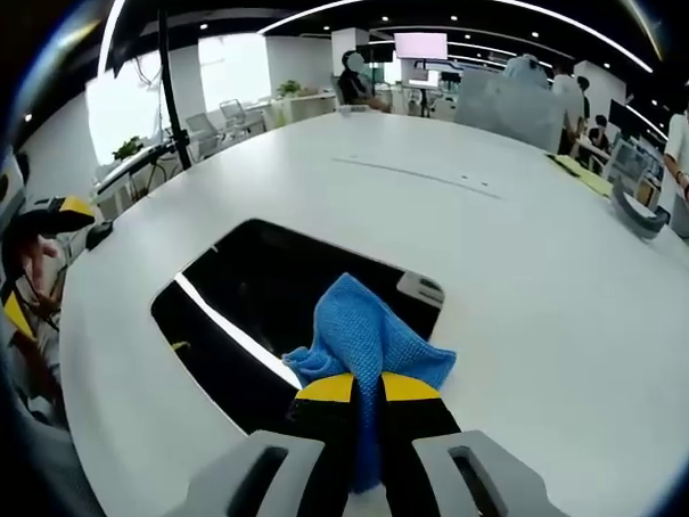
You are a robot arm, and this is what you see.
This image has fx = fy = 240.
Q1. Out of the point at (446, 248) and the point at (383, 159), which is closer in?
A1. point at (446, 248)

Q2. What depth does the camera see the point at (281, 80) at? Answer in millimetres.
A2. 4206

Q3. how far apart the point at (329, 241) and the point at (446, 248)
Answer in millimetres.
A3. 112

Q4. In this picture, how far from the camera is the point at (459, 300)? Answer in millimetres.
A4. 167

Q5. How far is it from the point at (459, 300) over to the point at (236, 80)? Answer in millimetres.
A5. 5513

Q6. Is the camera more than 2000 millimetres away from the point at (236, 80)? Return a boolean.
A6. True

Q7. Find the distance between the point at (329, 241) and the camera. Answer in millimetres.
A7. 232

